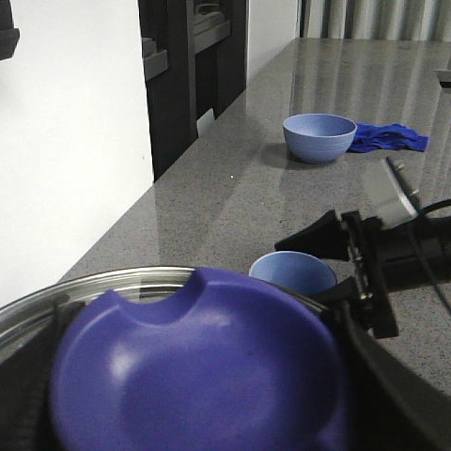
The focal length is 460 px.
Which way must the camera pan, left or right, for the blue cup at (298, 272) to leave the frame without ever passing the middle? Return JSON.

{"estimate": "left"}

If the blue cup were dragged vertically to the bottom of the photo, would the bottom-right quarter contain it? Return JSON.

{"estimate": "yes"}

